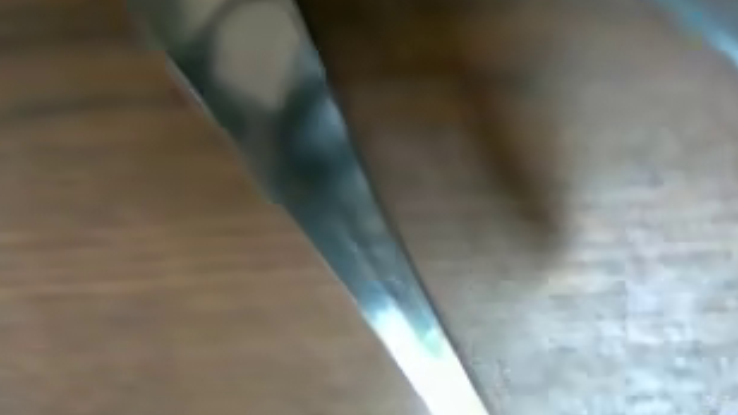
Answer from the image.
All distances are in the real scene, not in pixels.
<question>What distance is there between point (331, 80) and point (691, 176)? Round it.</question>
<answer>It comes to 2 inches.</answer>
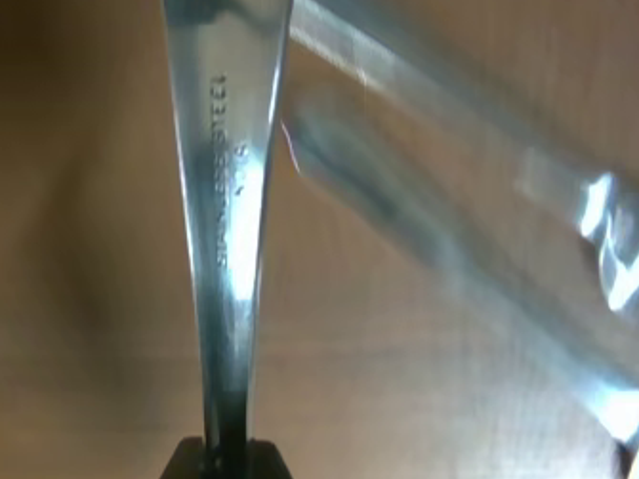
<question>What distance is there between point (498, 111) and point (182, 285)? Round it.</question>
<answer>It comes to 4 inches.</answer>
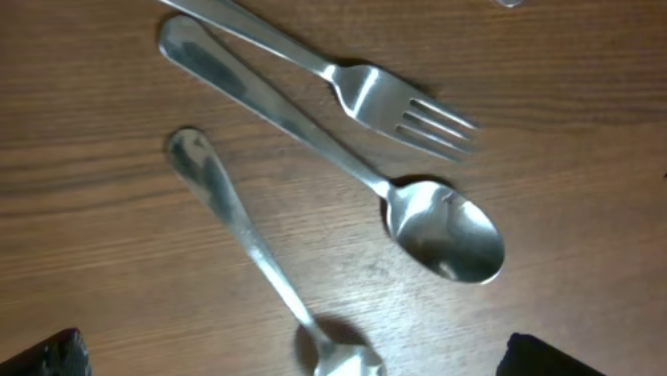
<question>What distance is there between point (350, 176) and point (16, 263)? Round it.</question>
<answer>It comes to 6 inches.</answer>
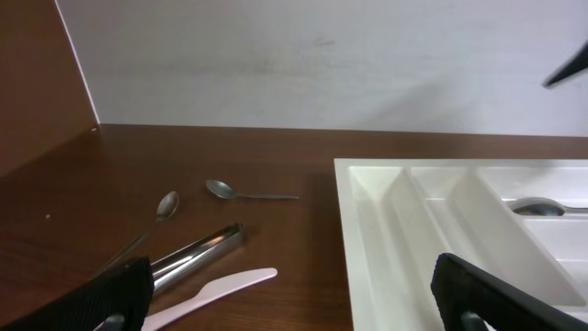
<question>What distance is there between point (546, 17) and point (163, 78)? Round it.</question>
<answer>It comes to 27 inches.</answer>
